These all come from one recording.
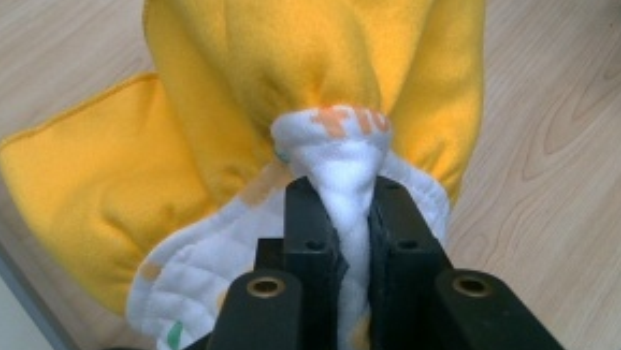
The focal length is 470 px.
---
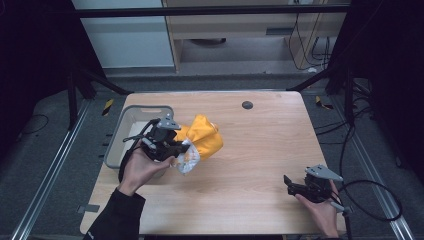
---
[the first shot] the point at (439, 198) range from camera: 118 mm
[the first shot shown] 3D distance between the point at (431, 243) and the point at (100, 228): 99 mm
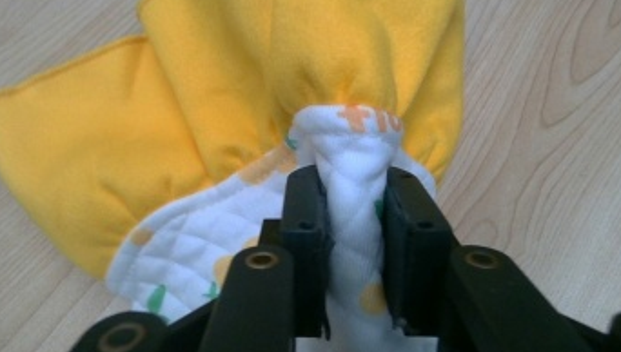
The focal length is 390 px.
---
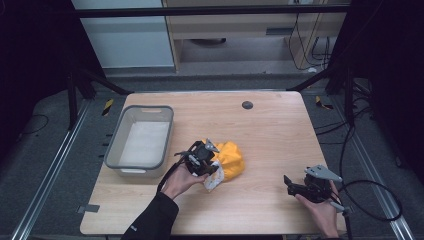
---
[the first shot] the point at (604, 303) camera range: 293 mm
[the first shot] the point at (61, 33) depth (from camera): 368 mm
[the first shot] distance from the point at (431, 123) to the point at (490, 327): 71 mm
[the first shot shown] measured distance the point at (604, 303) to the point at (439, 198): 242 mm
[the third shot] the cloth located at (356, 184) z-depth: 89 mm
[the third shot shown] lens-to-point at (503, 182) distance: 173 mm
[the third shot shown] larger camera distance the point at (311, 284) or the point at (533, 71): the point at (533, 71)
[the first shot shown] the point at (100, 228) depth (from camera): 134 mm
